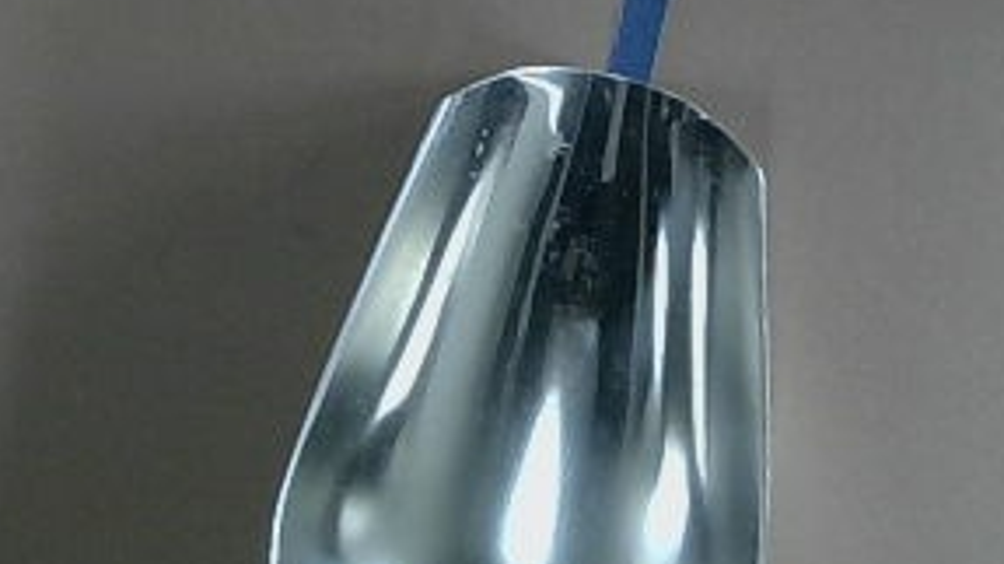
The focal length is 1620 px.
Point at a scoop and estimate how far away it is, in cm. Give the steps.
Position in the image: (522, 506)
Opposite edges: (278, 507), (764, 507)
Apparent size = 764 − 278 = 486 px
True size ≈ 10.0 cm
Depth = focal length × true size / apparent size = 1620 × 10.0 / 486 = 33.3 cm
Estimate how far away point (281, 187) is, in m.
0.362
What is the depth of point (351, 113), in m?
0.361
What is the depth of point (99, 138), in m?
0.362
